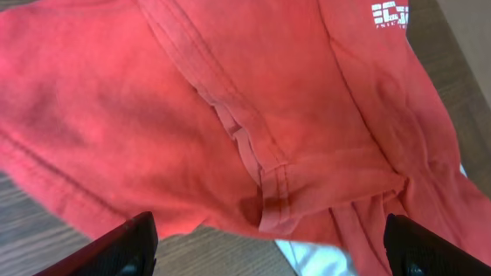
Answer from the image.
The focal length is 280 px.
Please say whether the red fabric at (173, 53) lies to the right of the robot's hand. Answer in JSON. Answer: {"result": false}
How far ahead of the fingertips is the red fabric, measured along the gripper's pointing direction? I need it in metres. Answer in JSON. Answer: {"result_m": 0.087}
For the gripper to line up with the red fabric, what vertical move in the tool frame is needed? I need it in metres. Answer in JSON. Count down as positive. Answer: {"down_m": -0.041}
